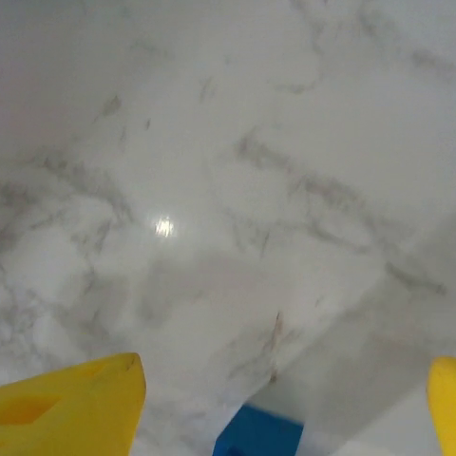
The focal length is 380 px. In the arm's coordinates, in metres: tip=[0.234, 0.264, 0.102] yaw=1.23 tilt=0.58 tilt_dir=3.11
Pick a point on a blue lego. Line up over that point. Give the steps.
Blue lego: at (257, 432)
Where the gripper would land: (323, 327)
Gap right in the image ≈ -0.027 m
Gap up in the image ≈ -0.044 m
Image right, in the arm's axes = (cos(yaw), sin(yaw)) = (cos(1.23), sin(1.23)) = (0.334, 0.942)
Image up, in the arm's axes = (-sin(yaw), cos(yaw)) = (-0.942, 0.334)
Move = gap right · image right + gap up · image up = -0.027 · (0.334, 0.942) + (-0.044) · (-0.942, 0.334) = (0.032, -0.040) m
Goal = tip + move = (0.234, 0.264) + (0.032, -0.040) = (0.266, 0.224) m
Length of the move = √(0.032² + (-0.040)²) = 0.051 m
Lined up before moving (within 0.02 m)? 0.051 ≥ 0.02, so no
